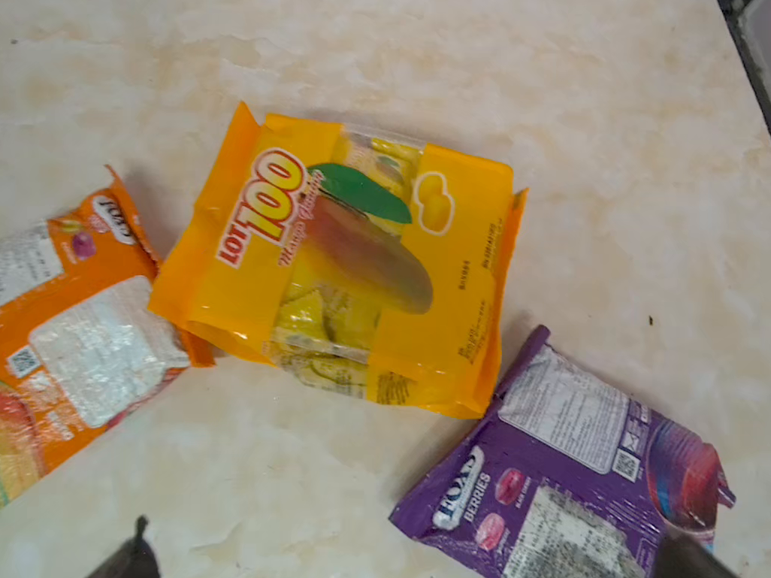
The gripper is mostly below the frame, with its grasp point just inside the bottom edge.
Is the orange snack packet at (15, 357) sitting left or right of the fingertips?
Easy: left.

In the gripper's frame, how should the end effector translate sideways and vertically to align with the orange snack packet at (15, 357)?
It's 19.5 centimeters left and 6.5 centimeters down.

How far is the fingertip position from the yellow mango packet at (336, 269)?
18.1 centimeters, roughly.

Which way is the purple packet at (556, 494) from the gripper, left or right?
It's right for the purple packet at (556, 494).

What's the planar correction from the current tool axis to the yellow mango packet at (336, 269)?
You'd move 3.2 centimeters left and 2.9 centimeters down.

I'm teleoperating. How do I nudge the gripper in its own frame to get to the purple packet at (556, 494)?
Move the gripper 8.1 centimeters right, 12.3 centimeters down and 12.0 centimeters forward.

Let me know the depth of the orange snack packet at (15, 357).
25.8 centimeters, roughly.

